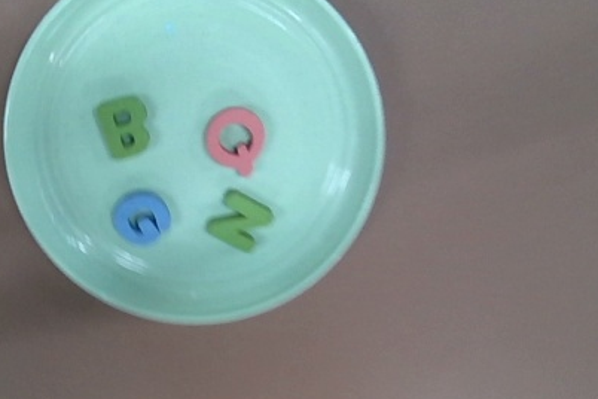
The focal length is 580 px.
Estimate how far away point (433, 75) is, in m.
0.318
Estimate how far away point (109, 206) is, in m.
0.331
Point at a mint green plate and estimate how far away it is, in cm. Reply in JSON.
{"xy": [197, 32], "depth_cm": 29.4}
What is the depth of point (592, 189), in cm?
35.8
